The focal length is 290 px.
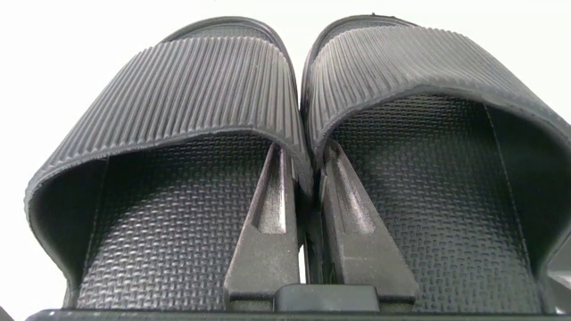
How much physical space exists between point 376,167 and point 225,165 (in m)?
0.068

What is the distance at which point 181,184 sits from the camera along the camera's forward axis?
0.127 metres

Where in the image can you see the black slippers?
(206, 125)

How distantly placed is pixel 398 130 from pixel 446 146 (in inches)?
0.92

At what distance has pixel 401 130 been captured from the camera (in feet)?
0.451

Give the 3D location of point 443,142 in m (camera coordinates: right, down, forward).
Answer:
(0.075, -0.008, 0.136)

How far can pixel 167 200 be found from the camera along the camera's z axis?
0.119 meters

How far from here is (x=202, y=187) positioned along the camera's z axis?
127mm

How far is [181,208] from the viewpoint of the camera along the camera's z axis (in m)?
0.118

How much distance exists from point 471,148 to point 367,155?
0.049m

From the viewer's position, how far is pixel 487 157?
5.08 inches

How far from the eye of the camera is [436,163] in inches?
5.20

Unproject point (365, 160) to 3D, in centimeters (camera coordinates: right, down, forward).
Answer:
(3.6, 0.0, 13.0)

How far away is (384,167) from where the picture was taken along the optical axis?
0.131 m
